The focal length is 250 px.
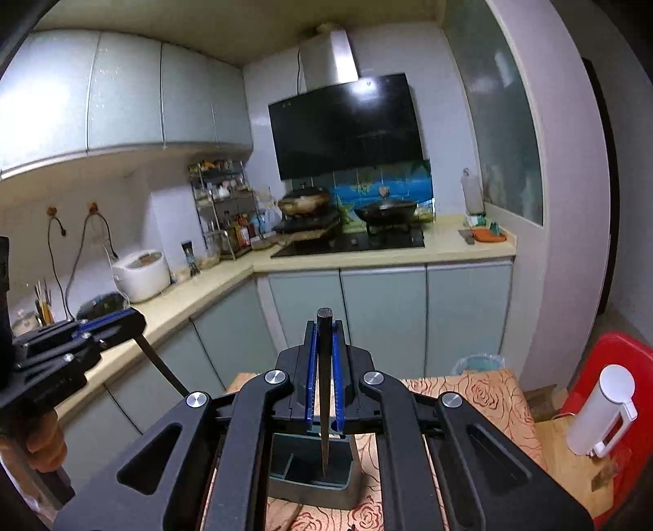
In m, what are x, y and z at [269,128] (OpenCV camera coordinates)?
(-0.367, -0.937, 1.474)

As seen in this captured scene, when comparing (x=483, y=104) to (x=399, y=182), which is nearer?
(x=483, y=104)

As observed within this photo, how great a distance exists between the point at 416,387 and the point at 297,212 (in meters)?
0.996

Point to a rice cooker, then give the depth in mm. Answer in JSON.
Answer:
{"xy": [141, 276], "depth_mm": 885}

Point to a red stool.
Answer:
(612, 360)

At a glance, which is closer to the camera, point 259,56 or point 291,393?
point 291,393

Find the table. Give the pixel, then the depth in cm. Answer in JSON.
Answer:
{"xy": [482, 392], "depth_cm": 37.7}

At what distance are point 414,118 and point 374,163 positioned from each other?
34.7 cm

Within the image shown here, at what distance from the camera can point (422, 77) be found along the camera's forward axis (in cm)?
107.3

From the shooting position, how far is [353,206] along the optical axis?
150.2 centimetres

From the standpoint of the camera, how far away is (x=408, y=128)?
1.130 meters

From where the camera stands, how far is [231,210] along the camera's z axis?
4.784 ft

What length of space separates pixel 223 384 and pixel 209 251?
778 mm

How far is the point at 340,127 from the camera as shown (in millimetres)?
1234

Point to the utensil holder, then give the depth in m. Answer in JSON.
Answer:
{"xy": [310, 470], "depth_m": 0.252}

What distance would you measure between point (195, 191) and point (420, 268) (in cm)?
126.0

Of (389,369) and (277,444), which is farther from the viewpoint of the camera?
(389,369)

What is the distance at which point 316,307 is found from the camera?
116.9 cm

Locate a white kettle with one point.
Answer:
[604, 413]

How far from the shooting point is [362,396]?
0.070 m

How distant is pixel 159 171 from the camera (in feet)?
3.435

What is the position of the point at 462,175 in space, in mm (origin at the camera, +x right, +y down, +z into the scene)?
(792, -528, 1219)
